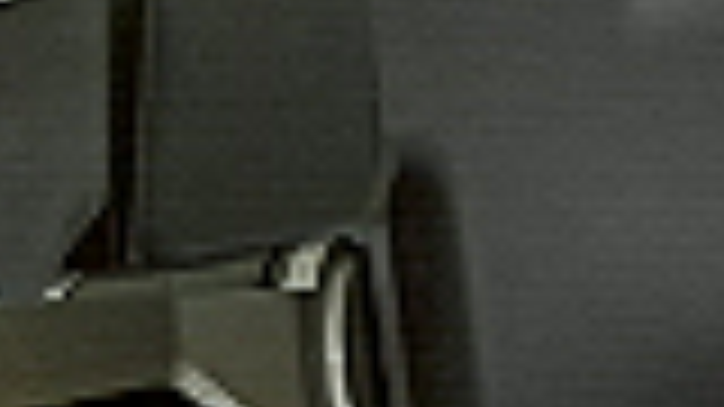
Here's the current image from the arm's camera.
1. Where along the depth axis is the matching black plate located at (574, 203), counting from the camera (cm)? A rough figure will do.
41 cm
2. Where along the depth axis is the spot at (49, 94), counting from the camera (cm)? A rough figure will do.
55 cm
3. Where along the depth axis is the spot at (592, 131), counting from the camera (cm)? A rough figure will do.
42 cm
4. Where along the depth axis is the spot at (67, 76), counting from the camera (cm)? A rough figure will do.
55 cm
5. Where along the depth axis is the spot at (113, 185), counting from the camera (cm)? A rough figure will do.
52 cm
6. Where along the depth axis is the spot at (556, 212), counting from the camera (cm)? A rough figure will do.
42 cm
